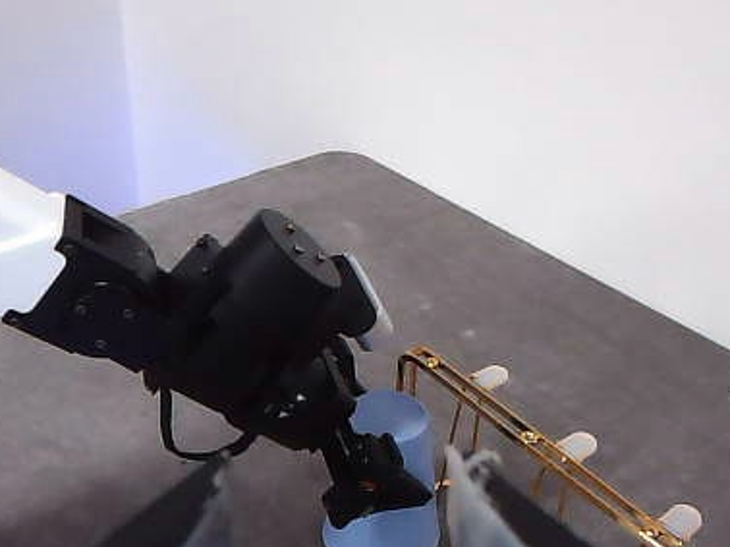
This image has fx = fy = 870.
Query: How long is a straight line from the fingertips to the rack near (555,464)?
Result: 412 millimetres.
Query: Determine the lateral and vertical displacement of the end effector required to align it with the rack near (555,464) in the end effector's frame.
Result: Right by 117 millimetres; down by 201 millimetres.
